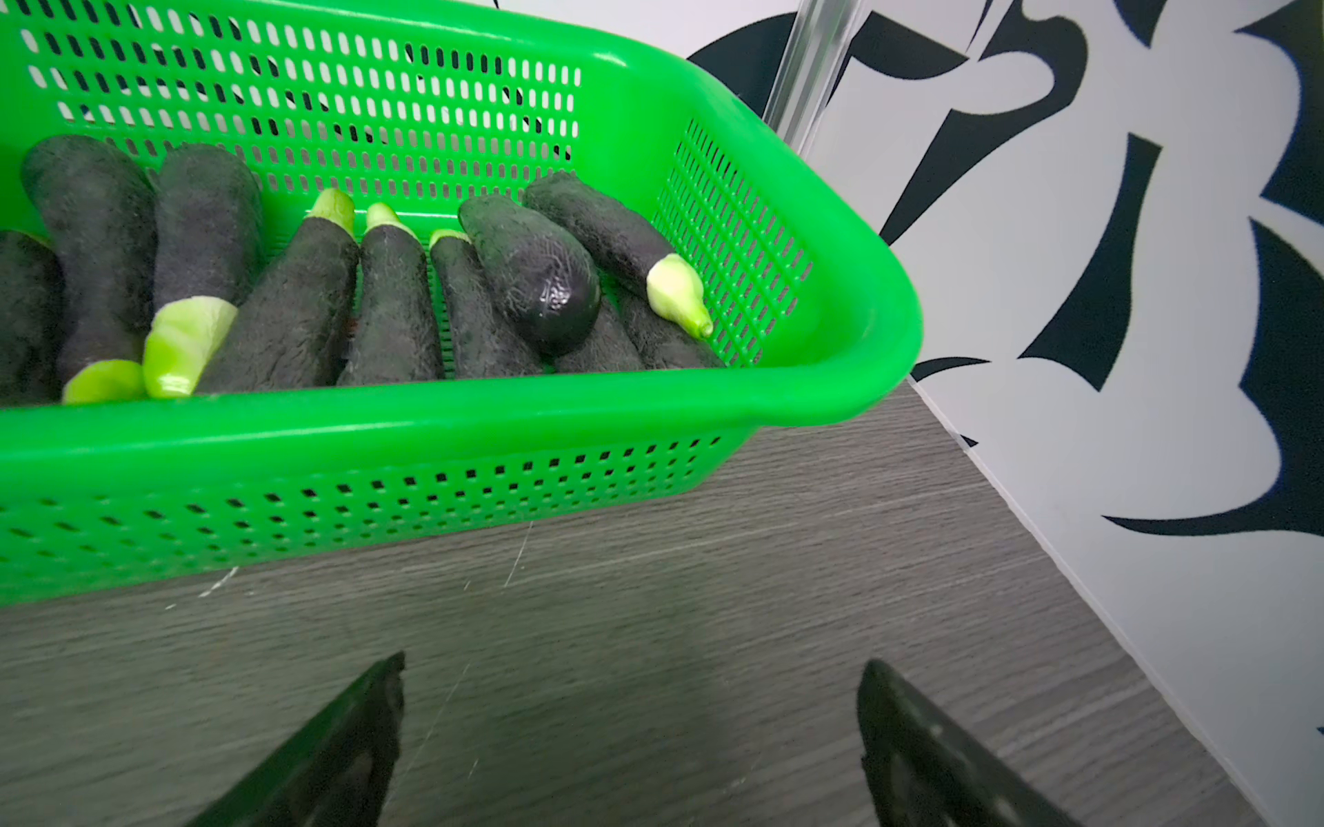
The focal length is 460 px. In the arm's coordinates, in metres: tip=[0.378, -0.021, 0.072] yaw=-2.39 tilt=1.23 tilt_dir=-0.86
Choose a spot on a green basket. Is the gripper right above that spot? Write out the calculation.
Green basket: pixel (402, 101)
Spot straight below the gripper: (611, 745)
Error right in the image ≈ -0.127 m
Error up in the image ≈ 0.238 m
Image right, in the arm's axes = (cos(yaw), sin(yaw)) = (cos(-2.39), sin(-2.39)) = (-0.731, -0.683)
Image up, in the arm's axes = (-sin(yaw), cos(yaw)) = (0.683, -0.731)
Move = error right × image right + error up × image up = -0.127 × (-0.731, -0.683) + 0.238 × (0.683, -0.731) = (0.255, -0.087) m
New position = tip + move = (0.378, -0.021) + (0.255, -0.087) = (0.633, -0.108) m
Distance to move = √(0.255² + (-0.087)²) = 0.269 m
Lined up (within 0.02 m)? 0.269 ≥ 0.02, so no
